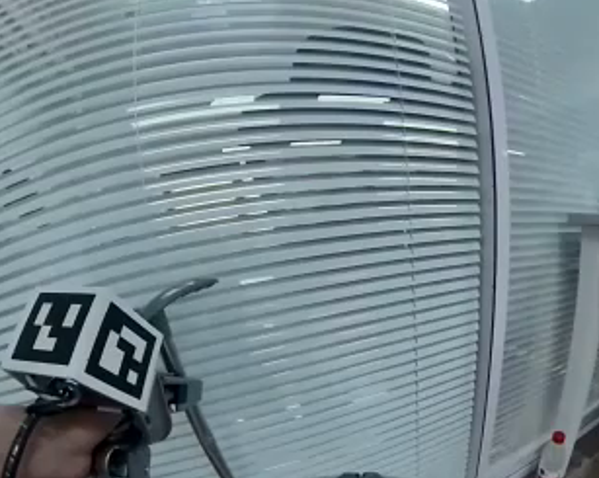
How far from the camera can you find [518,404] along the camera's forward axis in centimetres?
50.0

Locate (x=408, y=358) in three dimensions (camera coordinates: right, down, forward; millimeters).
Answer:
(186, 199, 451)

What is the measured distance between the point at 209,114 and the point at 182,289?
0.761 feet

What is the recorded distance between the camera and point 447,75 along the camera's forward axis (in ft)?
1.532

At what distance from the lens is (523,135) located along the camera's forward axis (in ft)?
1.598

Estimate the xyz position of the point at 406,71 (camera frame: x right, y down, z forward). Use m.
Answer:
(0.156, -0.278, 0.455)

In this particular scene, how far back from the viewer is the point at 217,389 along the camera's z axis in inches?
15.65

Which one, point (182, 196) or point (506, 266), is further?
point (506, 266)

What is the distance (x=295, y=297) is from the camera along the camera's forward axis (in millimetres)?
422

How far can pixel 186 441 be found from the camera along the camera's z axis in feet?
1.261

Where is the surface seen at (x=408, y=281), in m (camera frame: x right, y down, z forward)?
(0.175, 0.064, 0.452)

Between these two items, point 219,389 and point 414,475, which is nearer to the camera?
point 219,389

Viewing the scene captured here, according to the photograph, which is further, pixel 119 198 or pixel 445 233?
pixel 445 233

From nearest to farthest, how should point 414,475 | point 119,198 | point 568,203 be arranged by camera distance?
point 119,198, point 414,475, point 568,203

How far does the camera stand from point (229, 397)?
0.400 meters

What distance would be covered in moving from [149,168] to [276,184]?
167 millimetres

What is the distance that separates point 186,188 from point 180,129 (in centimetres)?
7.8

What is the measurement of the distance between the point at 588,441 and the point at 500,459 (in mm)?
425

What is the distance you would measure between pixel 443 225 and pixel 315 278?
23.4 centimetres

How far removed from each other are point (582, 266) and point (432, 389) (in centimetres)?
43.5

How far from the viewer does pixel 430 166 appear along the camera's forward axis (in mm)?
459

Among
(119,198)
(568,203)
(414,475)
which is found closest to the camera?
(119,198)

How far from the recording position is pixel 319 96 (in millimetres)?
433
